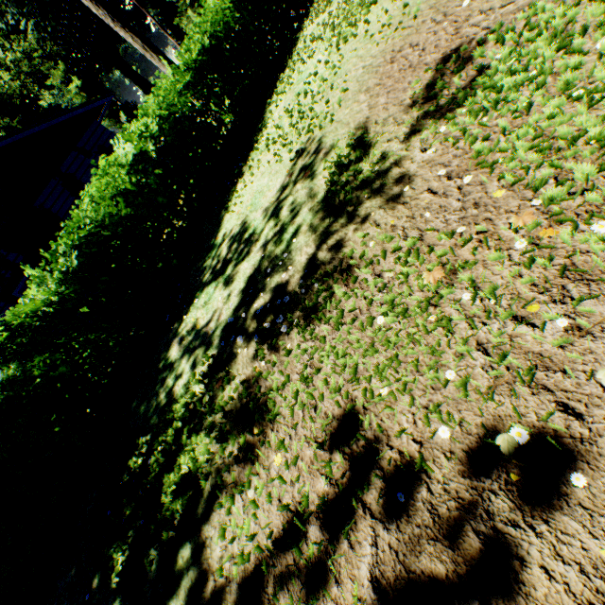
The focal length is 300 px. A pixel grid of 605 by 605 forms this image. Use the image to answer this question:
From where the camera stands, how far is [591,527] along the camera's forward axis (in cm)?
147

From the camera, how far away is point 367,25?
598 centimetres

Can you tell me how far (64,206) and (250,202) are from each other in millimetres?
10415

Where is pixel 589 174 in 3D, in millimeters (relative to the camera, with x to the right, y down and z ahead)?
(1984, -886, 2092)

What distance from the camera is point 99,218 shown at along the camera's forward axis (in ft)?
20.8

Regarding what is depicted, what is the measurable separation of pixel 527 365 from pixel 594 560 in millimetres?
940

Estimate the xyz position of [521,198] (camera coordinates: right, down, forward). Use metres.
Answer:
(1.73, -0.82, 2.39)

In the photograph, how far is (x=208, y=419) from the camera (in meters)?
3.91

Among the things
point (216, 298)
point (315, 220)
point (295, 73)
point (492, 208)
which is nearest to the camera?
point (492, 208)

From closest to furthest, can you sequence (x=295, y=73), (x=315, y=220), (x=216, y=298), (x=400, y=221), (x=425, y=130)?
1. (x=400, y=221)
2. (x=425, y=130)
3. (x=315, y=220)
4. (x=216, y=298)
5. (x=295, y=73)

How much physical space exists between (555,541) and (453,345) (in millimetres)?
1152

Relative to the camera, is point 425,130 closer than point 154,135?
Yes

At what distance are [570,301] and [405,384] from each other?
46.1 inches

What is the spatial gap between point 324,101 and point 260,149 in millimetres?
1870

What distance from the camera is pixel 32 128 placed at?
36.7 feet

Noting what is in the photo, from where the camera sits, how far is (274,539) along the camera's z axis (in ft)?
8.36

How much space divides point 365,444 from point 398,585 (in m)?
0.83

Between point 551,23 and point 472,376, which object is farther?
point 551,23

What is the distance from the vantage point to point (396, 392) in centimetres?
239

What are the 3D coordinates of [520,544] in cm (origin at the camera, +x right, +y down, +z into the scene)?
(117, 129, 162)

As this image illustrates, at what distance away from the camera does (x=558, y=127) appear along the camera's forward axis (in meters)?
2.46

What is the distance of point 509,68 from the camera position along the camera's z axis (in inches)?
118

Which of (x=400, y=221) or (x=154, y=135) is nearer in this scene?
(x=400, y=221)
